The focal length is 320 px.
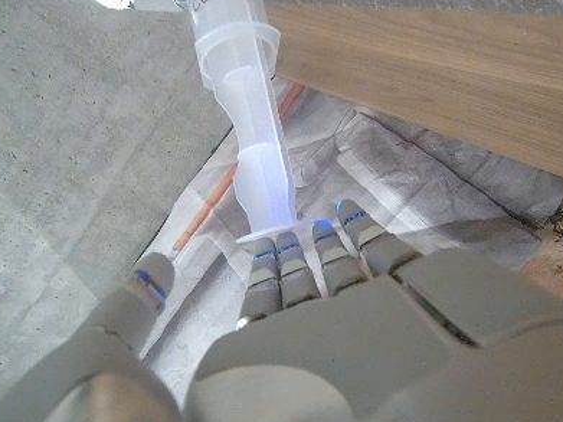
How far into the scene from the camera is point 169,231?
36.82 inches

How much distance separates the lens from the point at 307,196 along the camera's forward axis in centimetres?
69.2

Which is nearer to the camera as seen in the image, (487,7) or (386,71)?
(487,7)

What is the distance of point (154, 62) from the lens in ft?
2.665

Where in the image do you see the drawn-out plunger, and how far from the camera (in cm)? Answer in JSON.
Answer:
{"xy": [258, 143], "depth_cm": 17.4}

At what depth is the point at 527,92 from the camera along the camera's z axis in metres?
0.364

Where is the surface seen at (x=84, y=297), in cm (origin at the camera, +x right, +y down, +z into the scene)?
(-57.8, 23.5, 96.0)

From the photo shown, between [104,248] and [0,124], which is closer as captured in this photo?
[0,124]

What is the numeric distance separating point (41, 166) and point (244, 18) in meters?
0.782

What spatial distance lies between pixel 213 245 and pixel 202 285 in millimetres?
92

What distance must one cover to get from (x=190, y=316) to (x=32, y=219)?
445 millimetres

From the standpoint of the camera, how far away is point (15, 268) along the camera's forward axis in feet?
2.706

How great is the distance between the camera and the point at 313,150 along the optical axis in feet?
2.427

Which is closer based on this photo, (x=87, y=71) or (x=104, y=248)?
(x=87, y=71)

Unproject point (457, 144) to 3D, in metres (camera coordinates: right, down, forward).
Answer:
(0.303, -0.104, 0.549)

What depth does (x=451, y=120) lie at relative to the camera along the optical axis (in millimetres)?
511

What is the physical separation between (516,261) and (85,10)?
89.4 cm

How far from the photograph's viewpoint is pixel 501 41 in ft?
1.095
